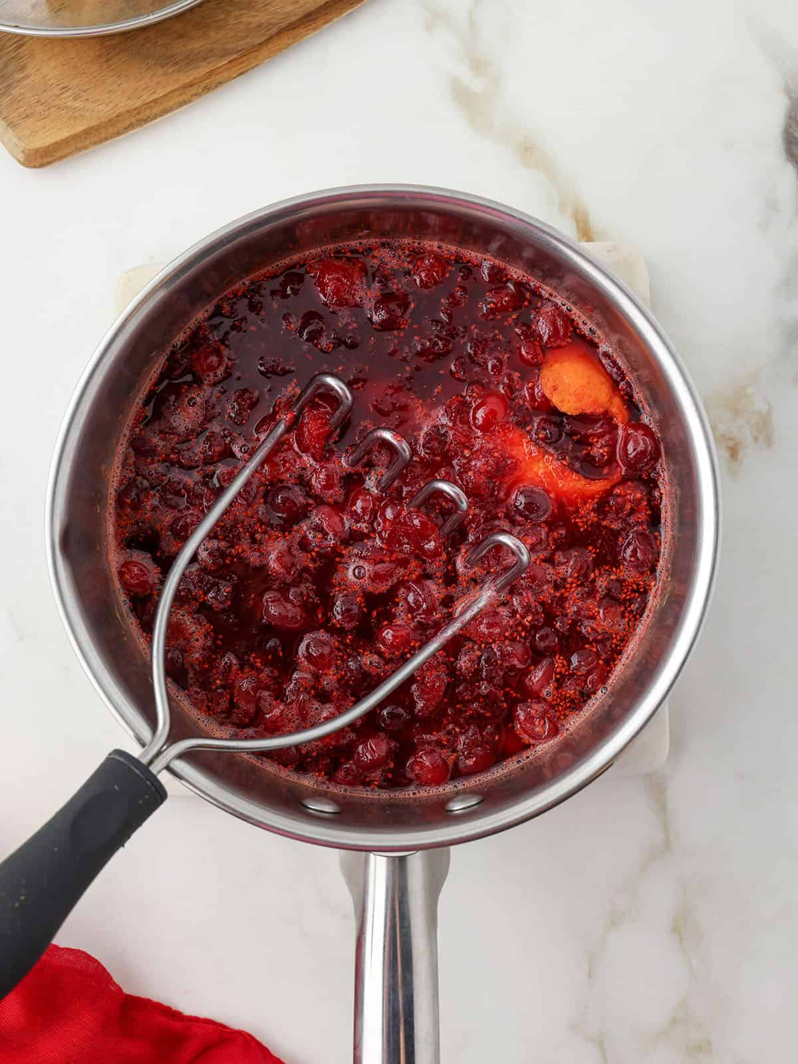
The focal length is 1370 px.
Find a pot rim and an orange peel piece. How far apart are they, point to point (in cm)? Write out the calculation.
Pot rim: at (620, 732), depth ≈ 40.0 cm
Orange peel piece: at (549, 469), depth ≈ 42.9 cm
Gap in the image plane ≈ 8.0 cm
Depth gap = 42.9 - 40.0 = 2.9 cm
Total distance = √(gap in the image plane² + depth gap²) = √(8.0² + 2.9²) = 8.5 cm
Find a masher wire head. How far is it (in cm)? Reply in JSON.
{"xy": [219, 508], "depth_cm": 40.4}
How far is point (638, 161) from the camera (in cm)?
48.3
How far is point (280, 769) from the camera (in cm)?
42.8
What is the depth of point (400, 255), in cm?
43.1
